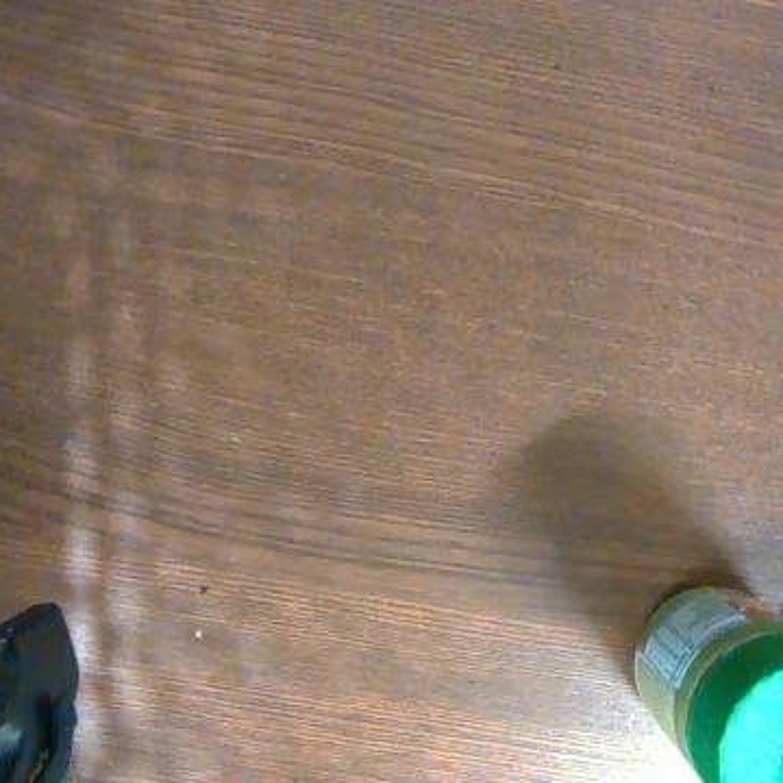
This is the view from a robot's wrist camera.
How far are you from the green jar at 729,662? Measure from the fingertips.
About 18.4 cm.
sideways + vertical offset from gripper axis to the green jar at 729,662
Right by 10.0 cm and down by 11.4 cm.
